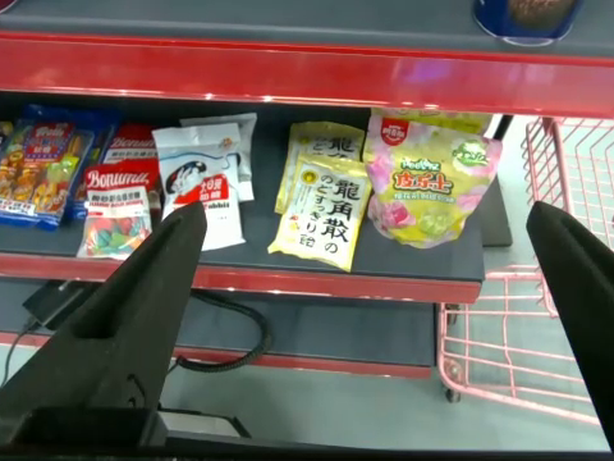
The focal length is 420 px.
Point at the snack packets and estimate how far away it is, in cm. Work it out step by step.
Pixel: (321, 192)
Endpoints: (287, 200), (360, 218)
Span in pixels = sqrt((360 - 287)**2 + (218 - 200)**2) = 75 px
Real span ~ 12.1 cm
Distance from the camera = focal length * real span / span in pixels = 420 * 12.1 / 75 = 67.8 cm
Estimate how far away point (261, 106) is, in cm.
74.7
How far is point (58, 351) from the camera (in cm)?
7.4
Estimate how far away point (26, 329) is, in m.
1.003
